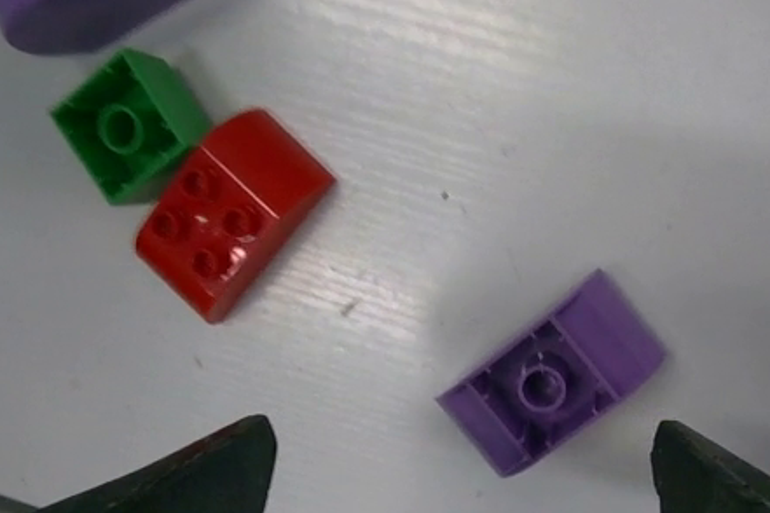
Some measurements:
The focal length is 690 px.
If a cloth were dragged sideways across the view toward the left, which would be the final one it met, the green brick at x=131, y=121 or the small purple brick at x=585, y=356?
A: the green brick B: the small purple brick

A: the green brick

If a printer prints this photo starting from its bottom edge, which of the green brick at x=131, y=121 or the small purple brick at x=585, y=356 gets printed first?
A: the small purple brick B: the green brick

A: the small purple brick

If the photo is cropped starting at the upper edge, would the small purple brick at x=585, y=356 be removed before the green brick at x=131, y=121?
A: yes B: no

B: no

If a hook dragged the green brick at x=131, y=121 horizontally until it reached the nearer side edge of the picture, would it move right or left?
A: right B: left

B: left

Pulling the small purple brick at x=585, y=356 toward the side edge of the photo it's farthest from: left or right?
A: right B: left

B: left

